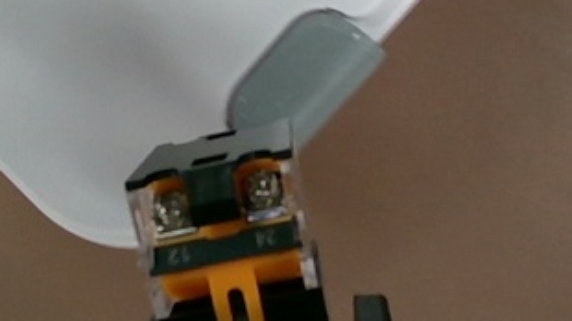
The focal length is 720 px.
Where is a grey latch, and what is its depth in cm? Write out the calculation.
Pixel: (312, 67)
Endpoints: (265, 51), (331, 113)
Size in pixels = sqrt((331 - 265)**2 + (113 - 51)**2) = 91 px
Physical size ~ 3.5 cm
Distance from the camera = focal length * physical size / size in pixels = 720 * 3.5 / 91 = 27.7 cm
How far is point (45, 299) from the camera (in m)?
0.471
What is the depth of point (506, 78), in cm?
41.5
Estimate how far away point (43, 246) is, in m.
0.471
